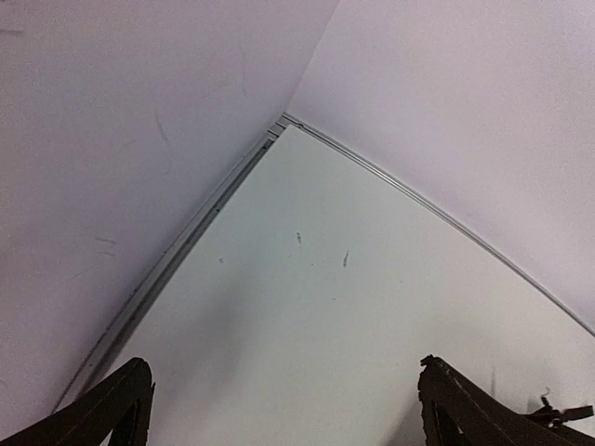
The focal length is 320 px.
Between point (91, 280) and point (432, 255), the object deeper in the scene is point (432, 255).
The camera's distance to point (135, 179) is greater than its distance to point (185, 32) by 3.9 cm.
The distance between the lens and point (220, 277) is 30.5 cm.
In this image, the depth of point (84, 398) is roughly 6.1 cm.
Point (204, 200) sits 34.7 cm from the camera.
